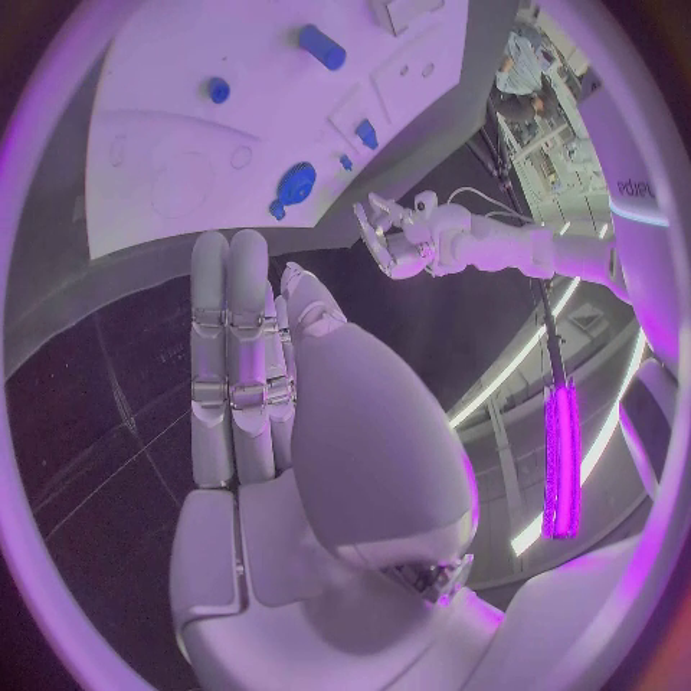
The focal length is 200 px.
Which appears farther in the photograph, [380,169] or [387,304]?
[387,304]

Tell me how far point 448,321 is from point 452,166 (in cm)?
62.3

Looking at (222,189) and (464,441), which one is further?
(464,441)

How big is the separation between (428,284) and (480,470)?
8.459ft

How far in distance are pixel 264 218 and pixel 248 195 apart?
0.061 meters

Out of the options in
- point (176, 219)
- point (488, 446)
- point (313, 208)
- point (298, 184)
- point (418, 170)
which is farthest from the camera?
point (488, 446)

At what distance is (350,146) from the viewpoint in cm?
23.2

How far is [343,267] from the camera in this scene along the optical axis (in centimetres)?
90.7

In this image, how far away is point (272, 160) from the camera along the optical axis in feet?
0.588

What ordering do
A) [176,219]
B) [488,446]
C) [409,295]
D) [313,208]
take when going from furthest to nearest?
1. [488,446]
2. [409,295]
3. [313,208]
4. [176,219]

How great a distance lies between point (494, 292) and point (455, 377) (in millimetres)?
463

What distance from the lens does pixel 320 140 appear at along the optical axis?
0.636 ft

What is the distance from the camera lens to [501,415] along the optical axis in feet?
7.246

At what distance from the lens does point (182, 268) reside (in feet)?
0.694

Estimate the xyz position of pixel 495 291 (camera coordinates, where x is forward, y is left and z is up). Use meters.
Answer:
(0.861, -0.878, 0.243)

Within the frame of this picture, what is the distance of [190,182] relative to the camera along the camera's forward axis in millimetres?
127

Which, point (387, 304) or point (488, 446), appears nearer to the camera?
point (387, 304)

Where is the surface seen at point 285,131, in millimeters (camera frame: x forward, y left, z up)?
(154, 56, 182)

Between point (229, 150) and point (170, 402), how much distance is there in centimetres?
68.7

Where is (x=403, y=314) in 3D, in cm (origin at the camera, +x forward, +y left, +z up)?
(95.5, -33.3, 12.8)

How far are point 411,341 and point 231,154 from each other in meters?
1.007

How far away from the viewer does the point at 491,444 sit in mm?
2198

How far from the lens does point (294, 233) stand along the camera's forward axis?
0.378 meters
